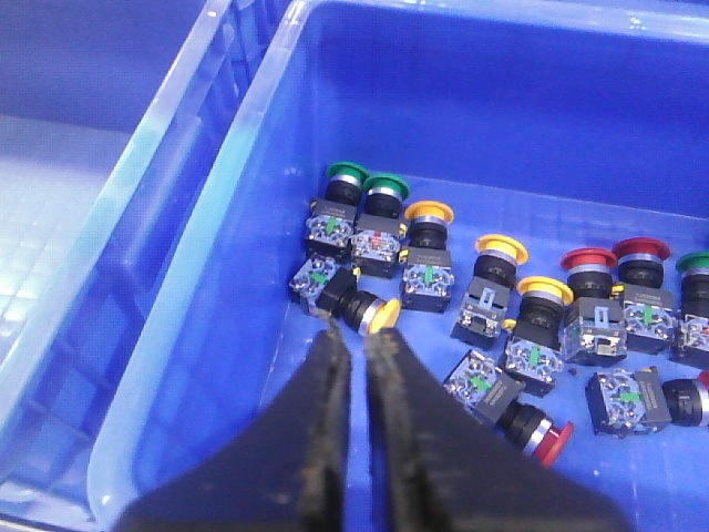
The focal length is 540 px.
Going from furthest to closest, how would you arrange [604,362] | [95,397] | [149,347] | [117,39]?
[117,39] → [604,362] → [95,397] → [149,347]

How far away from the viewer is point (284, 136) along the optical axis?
33.2 centimetres

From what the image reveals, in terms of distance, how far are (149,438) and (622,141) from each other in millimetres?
360

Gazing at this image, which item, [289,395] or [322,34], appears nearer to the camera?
[289,395]

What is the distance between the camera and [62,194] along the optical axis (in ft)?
1.50

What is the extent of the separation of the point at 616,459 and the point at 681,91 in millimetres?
238

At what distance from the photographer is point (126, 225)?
0.27 metres

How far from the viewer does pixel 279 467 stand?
0.07 m

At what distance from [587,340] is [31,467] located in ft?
1.04

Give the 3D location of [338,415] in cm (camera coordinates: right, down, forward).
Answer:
(-0.3, 3.0, 9.6)

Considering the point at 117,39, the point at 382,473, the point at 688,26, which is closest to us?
the point at 382,473

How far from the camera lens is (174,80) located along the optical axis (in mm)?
308

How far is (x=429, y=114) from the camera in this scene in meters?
0.41

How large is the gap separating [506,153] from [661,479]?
0.799 feet

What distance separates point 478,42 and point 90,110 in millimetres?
333

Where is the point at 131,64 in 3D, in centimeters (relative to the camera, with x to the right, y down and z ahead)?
(-17.3, -13.6, 42.2)

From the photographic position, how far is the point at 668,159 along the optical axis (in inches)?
15.77

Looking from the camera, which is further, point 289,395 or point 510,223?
point 510,223

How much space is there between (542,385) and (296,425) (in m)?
0.30

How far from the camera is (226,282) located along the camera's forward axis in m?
0.27

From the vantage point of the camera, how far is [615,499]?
333 mm

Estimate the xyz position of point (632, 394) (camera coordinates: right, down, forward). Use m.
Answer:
(0.173, 0.095, 0.342)

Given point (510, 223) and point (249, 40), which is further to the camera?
point (510, 223)
